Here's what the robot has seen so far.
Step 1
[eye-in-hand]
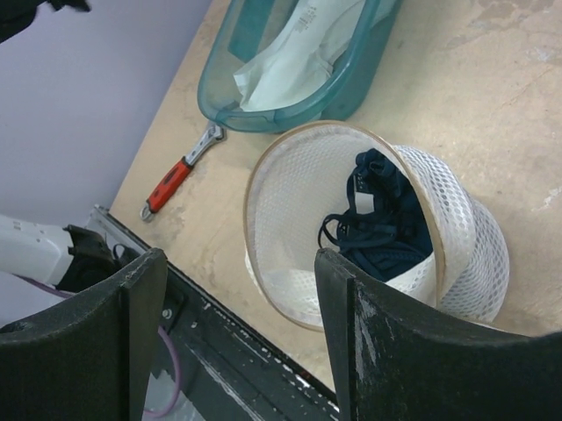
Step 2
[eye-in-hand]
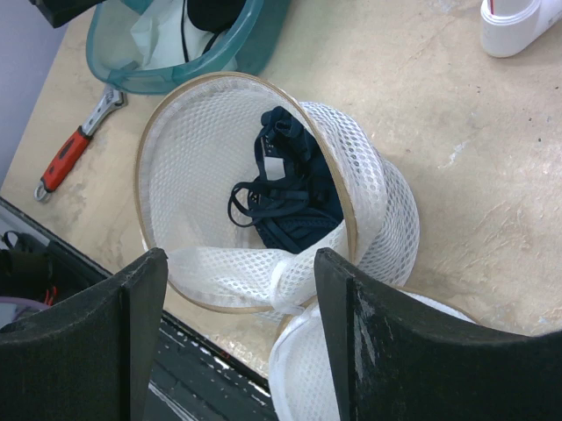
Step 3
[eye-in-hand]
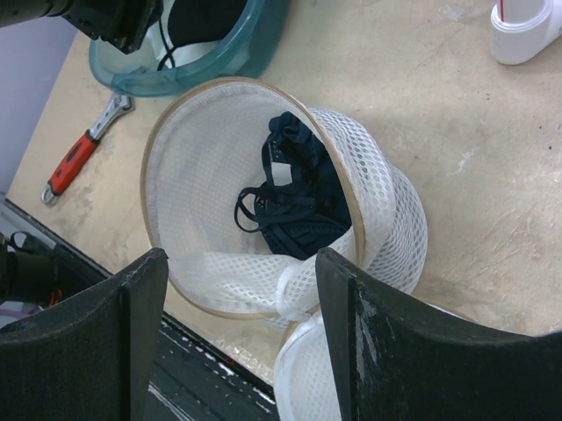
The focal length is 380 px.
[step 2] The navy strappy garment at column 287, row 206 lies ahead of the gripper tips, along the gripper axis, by 4.8 inches.
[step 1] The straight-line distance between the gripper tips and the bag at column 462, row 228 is 6.3 inches.
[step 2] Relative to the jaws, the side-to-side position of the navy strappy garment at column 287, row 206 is 1.4 inches to the right.
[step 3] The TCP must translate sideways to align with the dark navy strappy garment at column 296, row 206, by 1.8 inches to the right.
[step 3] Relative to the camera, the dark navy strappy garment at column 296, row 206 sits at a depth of 12.6 inches.
